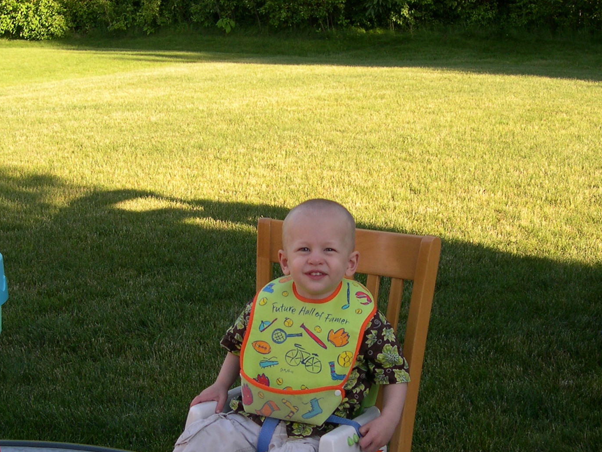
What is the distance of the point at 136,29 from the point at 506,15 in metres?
12.0

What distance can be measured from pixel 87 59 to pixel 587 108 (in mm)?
14055

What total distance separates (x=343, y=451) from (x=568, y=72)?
16766 mm

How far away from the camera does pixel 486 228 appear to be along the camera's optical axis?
254 inches

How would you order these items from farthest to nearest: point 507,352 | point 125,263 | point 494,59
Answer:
point 494,59 → point 125,263 → point 507,352

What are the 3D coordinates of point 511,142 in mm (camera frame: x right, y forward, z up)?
(2453, 9953, 973)

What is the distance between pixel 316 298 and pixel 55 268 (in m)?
3.73

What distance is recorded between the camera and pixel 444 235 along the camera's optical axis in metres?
6.26

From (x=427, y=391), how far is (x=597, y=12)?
71.3ft

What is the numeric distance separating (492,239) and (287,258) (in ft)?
13.7

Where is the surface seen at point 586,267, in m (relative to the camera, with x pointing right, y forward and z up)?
(1.86, 5.52, -0.28)

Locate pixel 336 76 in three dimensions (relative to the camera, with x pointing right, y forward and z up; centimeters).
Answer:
(70, 1702, 300)

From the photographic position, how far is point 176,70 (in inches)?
740

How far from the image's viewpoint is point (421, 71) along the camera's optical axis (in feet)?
57.6

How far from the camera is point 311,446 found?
6.64 feet

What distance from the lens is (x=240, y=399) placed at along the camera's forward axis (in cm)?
235

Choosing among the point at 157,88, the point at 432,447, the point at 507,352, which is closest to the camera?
the point at 432,447

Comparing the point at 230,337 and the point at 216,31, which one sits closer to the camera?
the point at 230,337

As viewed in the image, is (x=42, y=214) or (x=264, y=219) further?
(x=42, y=214)

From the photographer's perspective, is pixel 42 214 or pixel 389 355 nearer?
pixel 389 355

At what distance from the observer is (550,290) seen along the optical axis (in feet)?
16.7

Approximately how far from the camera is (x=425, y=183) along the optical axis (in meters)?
7.94

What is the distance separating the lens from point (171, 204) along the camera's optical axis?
7303mm
